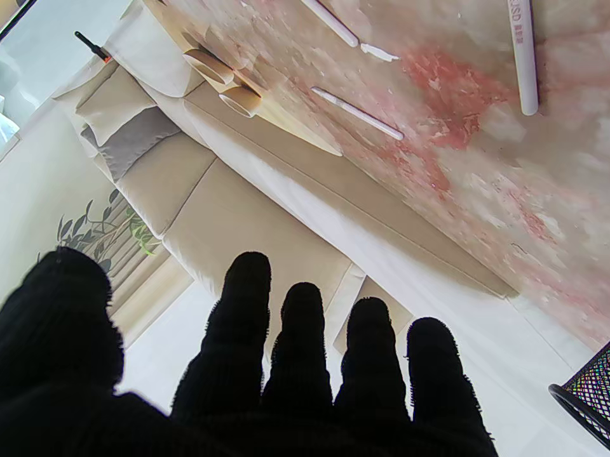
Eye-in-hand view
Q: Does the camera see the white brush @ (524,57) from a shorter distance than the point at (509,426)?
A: yes
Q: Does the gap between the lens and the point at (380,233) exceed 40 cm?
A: yes
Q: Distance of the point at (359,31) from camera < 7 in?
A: no
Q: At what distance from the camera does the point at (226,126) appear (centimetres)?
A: Close to 79.0 cm.
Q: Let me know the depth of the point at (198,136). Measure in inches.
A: Its depth is about 31.2 in.
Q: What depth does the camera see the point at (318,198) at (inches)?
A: Somewhere near 25.6 in.
